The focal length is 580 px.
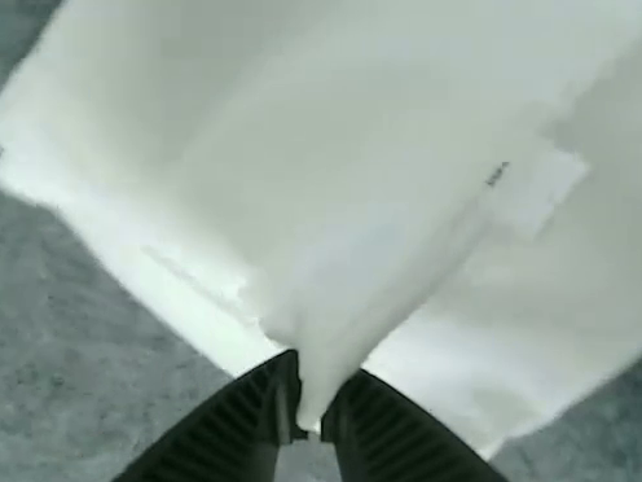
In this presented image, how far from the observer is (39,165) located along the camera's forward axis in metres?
0.158

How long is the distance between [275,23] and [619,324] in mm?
122

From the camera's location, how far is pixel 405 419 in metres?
0.112

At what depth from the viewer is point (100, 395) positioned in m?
0.177

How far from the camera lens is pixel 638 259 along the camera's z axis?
0.153 m

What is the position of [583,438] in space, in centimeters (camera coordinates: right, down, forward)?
(7.9, 5.9, 17.1)

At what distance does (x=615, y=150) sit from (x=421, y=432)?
91mm

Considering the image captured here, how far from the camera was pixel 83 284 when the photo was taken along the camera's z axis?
16.6 centimetres

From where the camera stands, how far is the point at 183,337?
169 mm

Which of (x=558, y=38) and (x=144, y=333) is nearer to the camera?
(x=558, y=38)

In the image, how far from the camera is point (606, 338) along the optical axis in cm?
16.1

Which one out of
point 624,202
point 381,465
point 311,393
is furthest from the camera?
point 624,202

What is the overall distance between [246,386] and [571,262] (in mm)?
94

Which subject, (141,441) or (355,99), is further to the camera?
(141,441)

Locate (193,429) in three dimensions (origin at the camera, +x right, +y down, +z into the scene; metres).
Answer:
(-0.024, 0.035, 0.109)

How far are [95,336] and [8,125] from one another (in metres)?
0.061

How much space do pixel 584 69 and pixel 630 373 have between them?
3.38 inches

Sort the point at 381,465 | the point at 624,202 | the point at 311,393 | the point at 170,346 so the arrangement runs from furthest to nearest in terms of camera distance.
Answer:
1. the point at 170,346
2. the point at 624,202
3. the point at 311,393
4. the point at 381,465

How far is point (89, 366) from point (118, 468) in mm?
37

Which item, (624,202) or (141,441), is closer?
(624,202)

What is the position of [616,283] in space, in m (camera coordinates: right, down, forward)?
(0.081, 0.011, 0.156)

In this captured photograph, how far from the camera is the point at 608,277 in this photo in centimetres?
15.7

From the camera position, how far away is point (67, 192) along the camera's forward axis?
0.526ft
